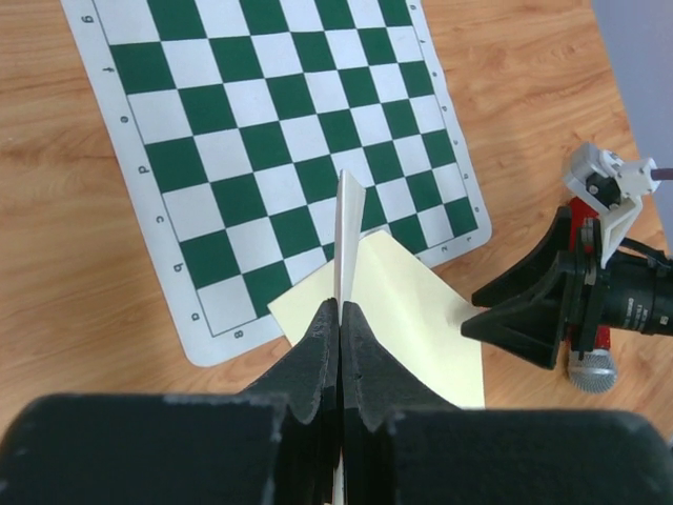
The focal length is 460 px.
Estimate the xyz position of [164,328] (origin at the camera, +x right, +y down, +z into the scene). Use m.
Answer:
(-0.122, 0.054, 0.324)

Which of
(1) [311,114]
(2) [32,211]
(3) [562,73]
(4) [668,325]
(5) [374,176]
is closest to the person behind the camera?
(2) [32,211]

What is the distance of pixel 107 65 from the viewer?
1.066ft

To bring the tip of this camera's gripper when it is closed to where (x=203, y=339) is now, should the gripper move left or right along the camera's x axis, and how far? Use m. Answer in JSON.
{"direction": "left", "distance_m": 0.099}

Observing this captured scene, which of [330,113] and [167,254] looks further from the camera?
[330,113]

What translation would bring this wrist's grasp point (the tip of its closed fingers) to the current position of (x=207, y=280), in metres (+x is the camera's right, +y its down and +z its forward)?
(-0.097, 0.002, 0.192)

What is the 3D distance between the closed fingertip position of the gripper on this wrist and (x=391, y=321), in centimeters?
27.3

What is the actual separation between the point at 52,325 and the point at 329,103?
0.915ft

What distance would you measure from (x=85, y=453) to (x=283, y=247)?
343 millimetres

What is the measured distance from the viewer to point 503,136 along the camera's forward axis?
52.2 centimetres

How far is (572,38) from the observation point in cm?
61.7

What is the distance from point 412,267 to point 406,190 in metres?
0.076

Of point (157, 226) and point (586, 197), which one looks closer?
point (586, 197)

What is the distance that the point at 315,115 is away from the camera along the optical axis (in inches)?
15.85

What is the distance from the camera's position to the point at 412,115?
457 mm

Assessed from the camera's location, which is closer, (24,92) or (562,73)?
(24,92)

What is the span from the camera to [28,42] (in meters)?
0.304

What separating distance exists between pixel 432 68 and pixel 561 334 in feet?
0.978

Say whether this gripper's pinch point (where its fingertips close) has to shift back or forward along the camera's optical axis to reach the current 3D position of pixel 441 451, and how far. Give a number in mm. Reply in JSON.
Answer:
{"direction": "back", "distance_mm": 117}

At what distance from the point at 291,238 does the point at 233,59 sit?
0.153 metres

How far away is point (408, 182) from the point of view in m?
0.444

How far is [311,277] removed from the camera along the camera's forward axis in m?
0.382

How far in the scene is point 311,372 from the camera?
88mm

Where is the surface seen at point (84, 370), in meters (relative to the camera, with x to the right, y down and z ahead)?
(-0.165, 0.077, 0.298)

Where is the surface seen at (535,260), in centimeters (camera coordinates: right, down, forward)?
(17.1, 0.7, 38.6)

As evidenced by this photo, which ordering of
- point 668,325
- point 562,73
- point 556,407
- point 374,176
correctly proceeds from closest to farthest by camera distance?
point 668,325, point 374,176, point 556,407, point 562,73

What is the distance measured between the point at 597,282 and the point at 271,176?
0.257m
